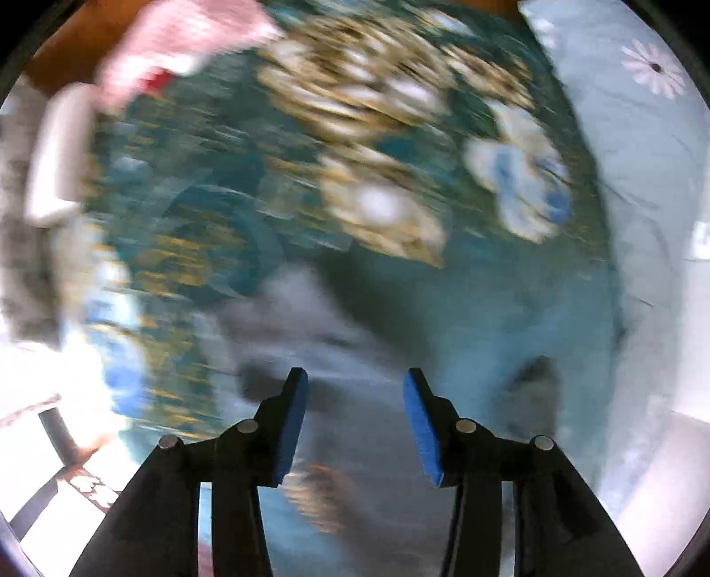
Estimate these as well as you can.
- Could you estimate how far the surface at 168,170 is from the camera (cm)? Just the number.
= 16.6
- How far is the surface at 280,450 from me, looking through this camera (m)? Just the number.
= 0.070
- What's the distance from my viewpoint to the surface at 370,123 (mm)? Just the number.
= 204
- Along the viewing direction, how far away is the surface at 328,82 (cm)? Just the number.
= 18.7
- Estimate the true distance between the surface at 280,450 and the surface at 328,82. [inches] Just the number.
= 10.6
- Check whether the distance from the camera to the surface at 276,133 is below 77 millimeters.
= no
